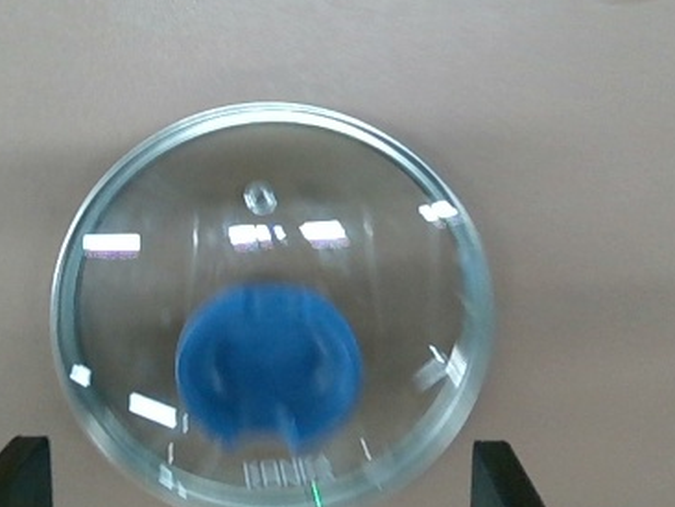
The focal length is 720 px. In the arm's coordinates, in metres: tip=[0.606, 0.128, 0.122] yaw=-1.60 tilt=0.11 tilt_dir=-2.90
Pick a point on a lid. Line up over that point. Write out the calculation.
Lid: at (270, 220)
Where the gripper would land: (273, 307)
Error right in the image ≈ -0.002 m
Error up in the image ≈ 0.025 m
Image right, in the arm's axes = (cos(yaw), sin(yaw)) = (cos(-1.60), sin(-1.60)) = (-0.029, -1.000)
Image up, in the arm's axes = (-sin(yaw), cos(yaw)) = (1.000, -0.029)
Move = error right · image right + error up · image up = -0.002 · (-0.029, -1.000) + 0.025 · (1.000, -0.029) = (0.025, 0.001) m
Goal = tip + move = (0.606, 0.128) + (0.025, 0.001) = (0.631, 0.129) m
Length of the move = √(0.025² + 0.001²) = 0.025 m
Lined up to begin with (within 0.02 m)? 0.025 ≥ 0.02, so no
